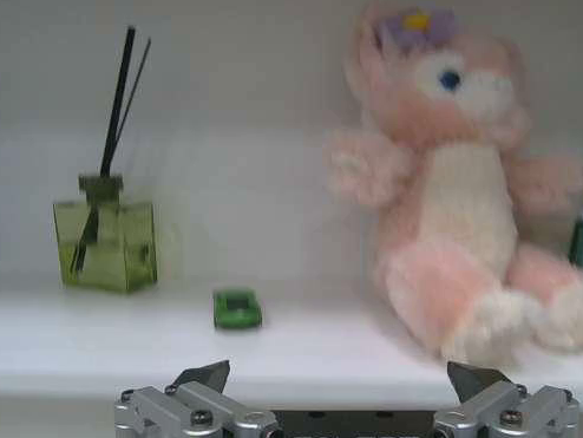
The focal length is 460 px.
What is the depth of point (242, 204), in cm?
51.8
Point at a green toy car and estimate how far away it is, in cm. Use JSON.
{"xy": [236, 307], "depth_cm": 38.0}
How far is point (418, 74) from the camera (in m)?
0.382
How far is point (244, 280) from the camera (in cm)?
52.2
